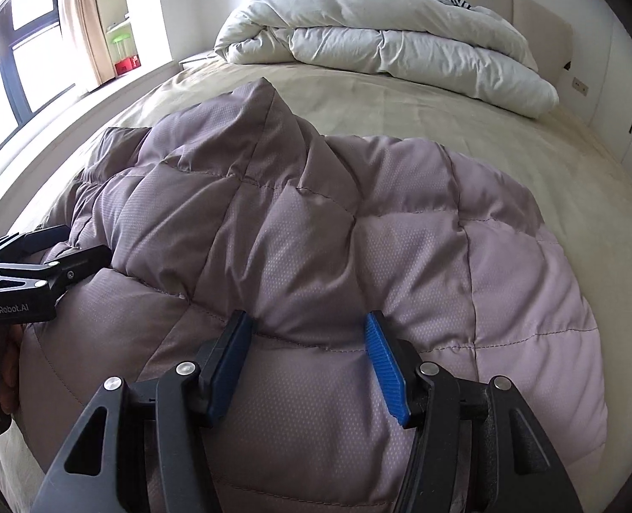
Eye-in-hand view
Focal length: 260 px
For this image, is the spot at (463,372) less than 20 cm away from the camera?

yep

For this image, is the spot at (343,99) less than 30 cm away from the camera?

nope

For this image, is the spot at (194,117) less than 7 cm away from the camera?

nope

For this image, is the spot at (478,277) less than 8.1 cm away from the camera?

nope

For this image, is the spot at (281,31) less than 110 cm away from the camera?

yep

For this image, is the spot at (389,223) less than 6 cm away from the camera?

nope

